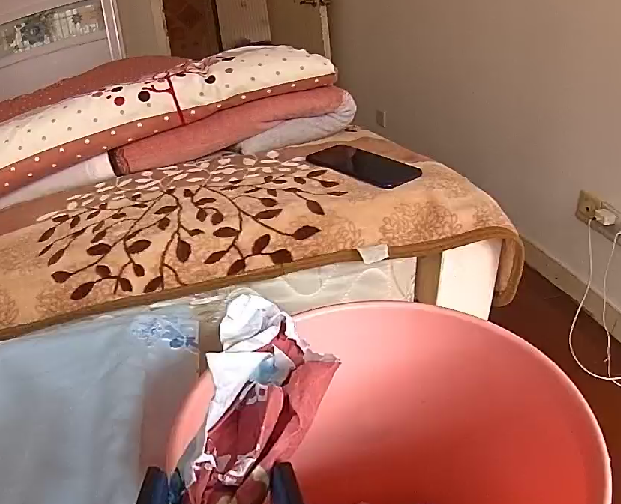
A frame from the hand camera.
Operator: Could you estimate how far the spot at pixel (1, 1) is from the camera?
Robot: 187.0 centimetres
Operator: Give me the range from the camera to the spot at pixel (586, 168).
Robot: 116.0 centimetres
Operator: Which is farther away in this picture, the spot at pixel (502, 111) or the spot at pixel (335, 175)?
Robot: the spot at pixel (502, 111)
Operator: Tell me the distance between the camera and the spot at pixel (16, 260).
Robot: 44.5 centimetres
Operator: Depth reading at the spot at pixel (411, 430)?
Robot: 32.3 centimetres
Operator: Find the depth of the spot at pixel (465, 82).
Robot: 160.8 centimetres
